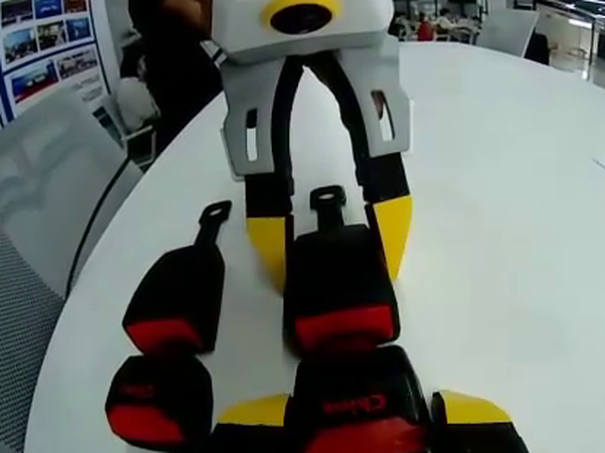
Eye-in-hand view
* **lens-to-spot at column 345, row 443 distance (inches):** 3
* **the spot at column 542, row 300 distance from lens (inches):** 5
* **estimated depth of the spot at column 132, row 117 (inches):** 69
* **the spot at column 469, row 40 range from camera (inches):** 156
